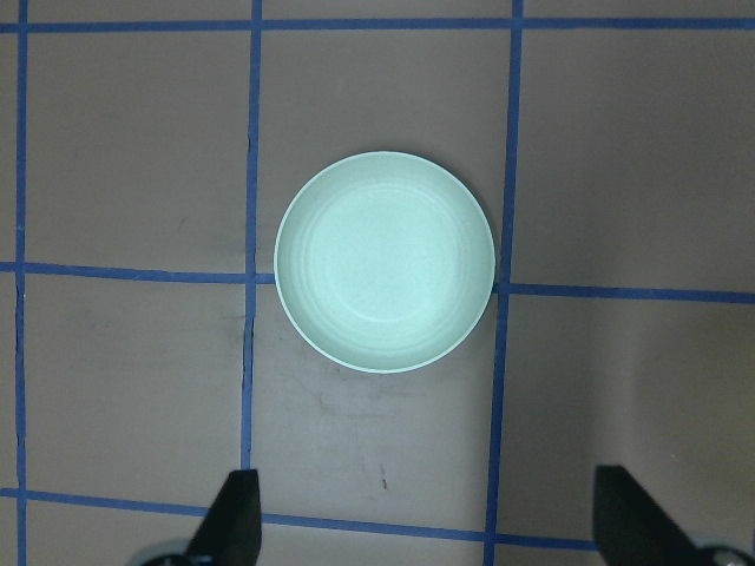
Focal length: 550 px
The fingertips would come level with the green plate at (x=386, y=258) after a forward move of 36.0 centimetres.
